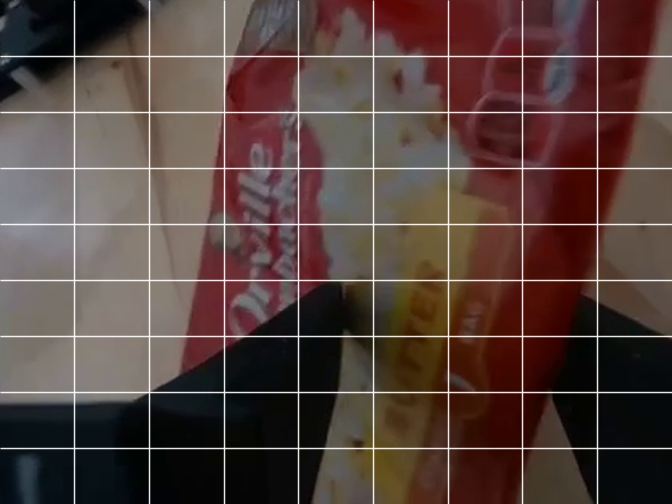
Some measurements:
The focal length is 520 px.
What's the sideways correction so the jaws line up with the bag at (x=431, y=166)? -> 0.5 cm to the left
